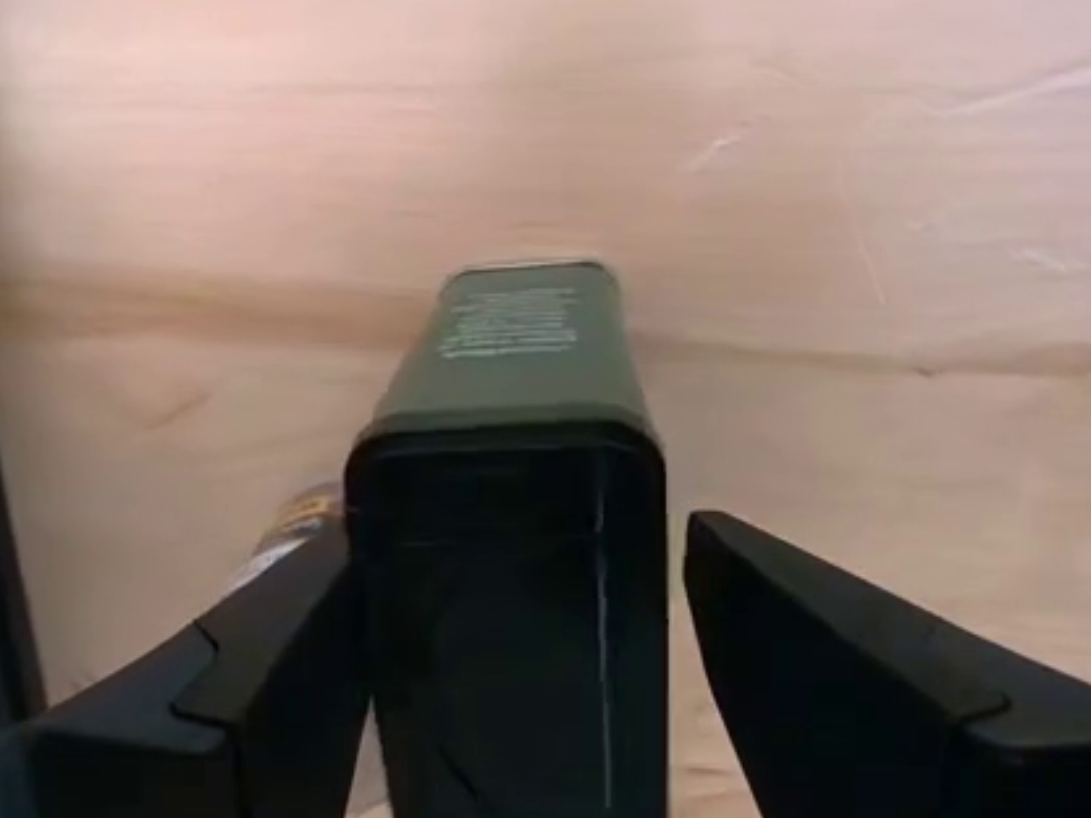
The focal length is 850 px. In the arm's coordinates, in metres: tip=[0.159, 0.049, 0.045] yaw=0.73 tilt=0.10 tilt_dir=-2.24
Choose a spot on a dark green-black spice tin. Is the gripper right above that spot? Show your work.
Dark green-black spice tin: pixel (512, 376)
Where the gripper would land: (521, 554)
Error right in the picture ~ -0.001 m
Error up in the picture ~ 0.025 m
Picture right, in the arm's axes = (cos(yaw), sin(yaw)) = (cos(0.73), sin(0.73)) = (0.745, 0.667)
Picture up, in the arm's axes = (-sin(yaw), cos(yaw)) = (-0.667, 0.745)
Move = error right * picture right + error up * picture up = -0.001 * (0.745, 0.667) + 0.025 * (-0.667, 0.745) = (-0.017, 0.018) m
New position = tip + move = (0.159, 0.049) + (-0.017, 0.018) = (0.142, 0.067) m
Distance to move = sqrt((-0.017)**2 + 0.018**2) = 0.025 m
Lined up (within 0.02 m)? 0.025 >= 0.02, so no
